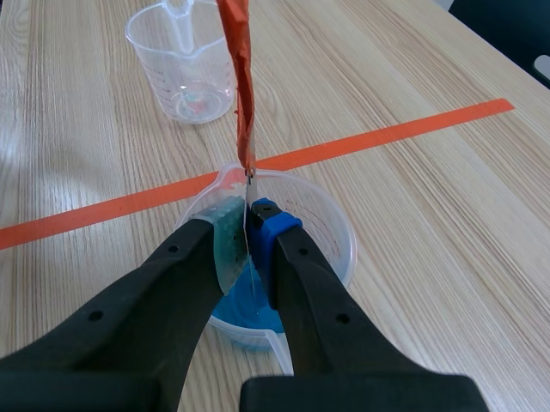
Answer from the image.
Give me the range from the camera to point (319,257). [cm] It's 8.8 centimeters away.
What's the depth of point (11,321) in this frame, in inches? I'd say 9.0 inches.
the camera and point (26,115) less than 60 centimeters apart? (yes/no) Yes
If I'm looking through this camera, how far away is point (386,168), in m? I'd say 0.315 meters.
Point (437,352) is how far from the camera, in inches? Estimated at 8.9 inches.
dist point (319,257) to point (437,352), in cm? About 18.9 centimeters, straight-line.
